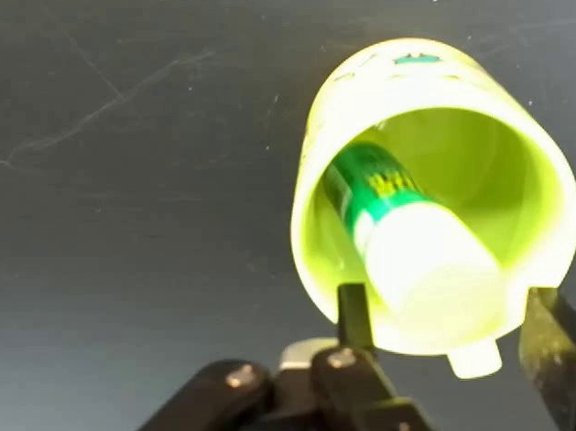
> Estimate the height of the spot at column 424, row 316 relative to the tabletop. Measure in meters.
0.123m
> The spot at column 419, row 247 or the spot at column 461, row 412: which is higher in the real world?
the spot at column 419, row 247
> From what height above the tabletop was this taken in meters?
0.274m
